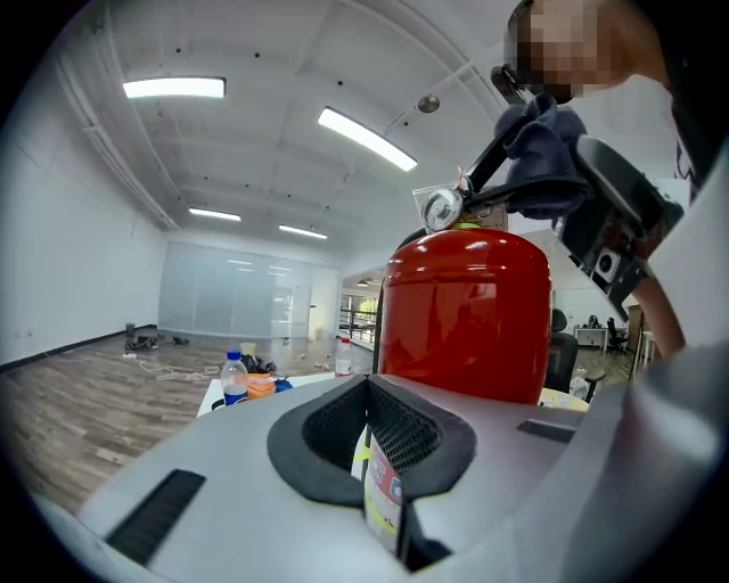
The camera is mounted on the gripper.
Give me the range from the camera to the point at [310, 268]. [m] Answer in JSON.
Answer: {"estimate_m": 5.16}
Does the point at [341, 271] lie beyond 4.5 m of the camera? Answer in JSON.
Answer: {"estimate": true}
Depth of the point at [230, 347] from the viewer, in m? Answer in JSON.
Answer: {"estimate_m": 3.10}
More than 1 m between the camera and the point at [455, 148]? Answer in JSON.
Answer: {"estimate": true}
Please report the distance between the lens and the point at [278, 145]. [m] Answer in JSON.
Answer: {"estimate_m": 2.27}
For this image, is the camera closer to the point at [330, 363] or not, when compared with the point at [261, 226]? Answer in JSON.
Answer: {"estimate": true}
